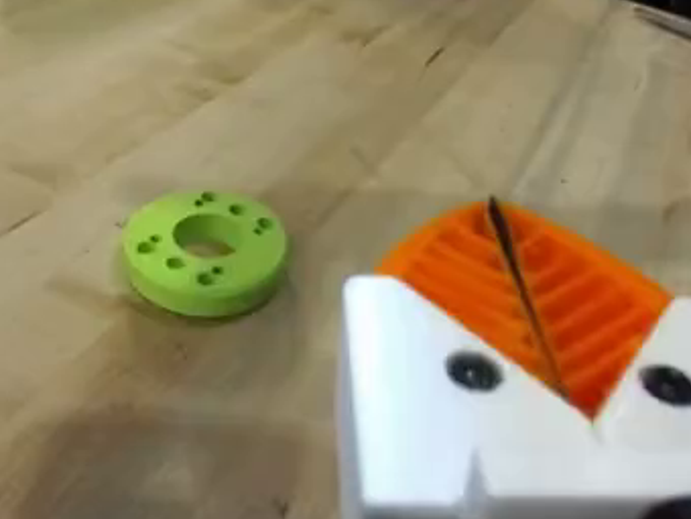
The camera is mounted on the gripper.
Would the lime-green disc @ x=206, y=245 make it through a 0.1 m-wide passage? Yes.
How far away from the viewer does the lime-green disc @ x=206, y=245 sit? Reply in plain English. In this image, the depth of the lime-green disc @ x=206, y=245 is roughly 16.6 in.
